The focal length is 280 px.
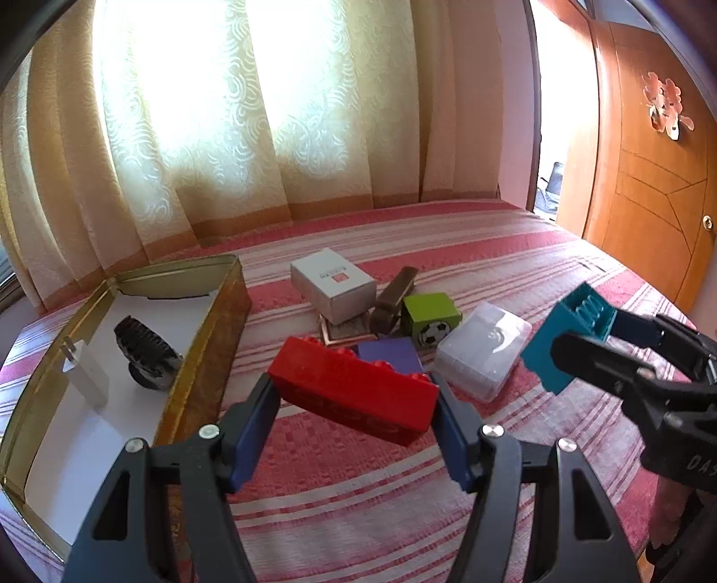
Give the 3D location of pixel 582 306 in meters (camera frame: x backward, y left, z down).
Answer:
(-0.105, -0.121, 0.000)

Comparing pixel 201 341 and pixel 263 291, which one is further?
pixel 263 291

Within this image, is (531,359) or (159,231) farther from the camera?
(159,231)

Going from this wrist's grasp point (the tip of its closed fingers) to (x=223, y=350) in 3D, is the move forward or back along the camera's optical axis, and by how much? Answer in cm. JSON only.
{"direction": "forward", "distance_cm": 5.7}

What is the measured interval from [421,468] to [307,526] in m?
0.07

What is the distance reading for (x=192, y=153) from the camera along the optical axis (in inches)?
12.66

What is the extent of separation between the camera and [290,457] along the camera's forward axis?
141 millimetres

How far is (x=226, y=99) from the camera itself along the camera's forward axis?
267 mm

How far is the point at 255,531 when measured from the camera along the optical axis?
0.10 meters

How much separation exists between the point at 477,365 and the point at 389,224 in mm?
312

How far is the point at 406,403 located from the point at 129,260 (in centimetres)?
47.0

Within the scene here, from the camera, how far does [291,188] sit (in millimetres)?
414

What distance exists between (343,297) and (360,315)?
2.6 centimetres

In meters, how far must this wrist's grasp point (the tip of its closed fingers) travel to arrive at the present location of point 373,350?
0.06

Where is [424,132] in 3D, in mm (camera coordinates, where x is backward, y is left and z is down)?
(-423, -137, -324)

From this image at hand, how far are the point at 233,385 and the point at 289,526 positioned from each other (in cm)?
11.1

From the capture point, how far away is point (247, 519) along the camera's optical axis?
108mm

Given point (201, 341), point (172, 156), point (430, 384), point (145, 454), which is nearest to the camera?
point (145, 454)

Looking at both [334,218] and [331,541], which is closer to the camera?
[331,541]

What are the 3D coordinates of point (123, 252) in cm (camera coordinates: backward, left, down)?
(-32.6, 36.9, -8.8)

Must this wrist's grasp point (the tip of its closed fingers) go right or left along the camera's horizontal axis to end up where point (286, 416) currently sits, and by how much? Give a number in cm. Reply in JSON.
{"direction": "left", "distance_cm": 4.2}

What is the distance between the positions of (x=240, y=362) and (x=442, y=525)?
0.18 metres

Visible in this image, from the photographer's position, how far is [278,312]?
25.3 centimetres

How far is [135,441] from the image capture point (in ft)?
0.20

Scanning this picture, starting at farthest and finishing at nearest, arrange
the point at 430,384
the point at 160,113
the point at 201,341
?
the point at 160,113 > the point at 201,341 > the point at 430,384

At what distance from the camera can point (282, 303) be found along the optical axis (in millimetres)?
264

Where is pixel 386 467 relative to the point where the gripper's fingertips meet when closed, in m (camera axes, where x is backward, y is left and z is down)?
(-0.004, -0.021, 0.056)
